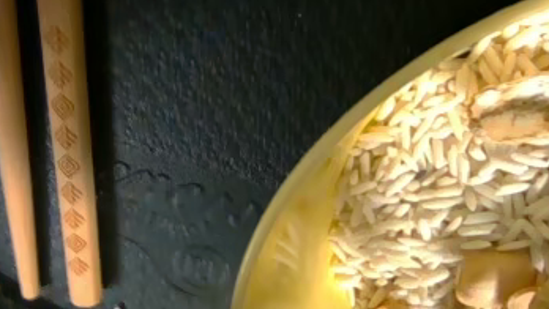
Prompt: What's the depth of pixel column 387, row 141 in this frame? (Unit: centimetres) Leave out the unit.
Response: 10.2

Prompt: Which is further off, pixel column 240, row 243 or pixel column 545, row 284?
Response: pixel column 240, row 243

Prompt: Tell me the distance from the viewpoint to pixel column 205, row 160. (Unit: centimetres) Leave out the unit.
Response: 11.8

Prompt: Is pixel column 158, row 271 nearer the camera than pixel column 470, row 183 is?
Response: no

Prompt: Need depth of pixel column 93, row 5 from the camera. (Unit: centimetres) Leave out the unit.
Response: 10.7

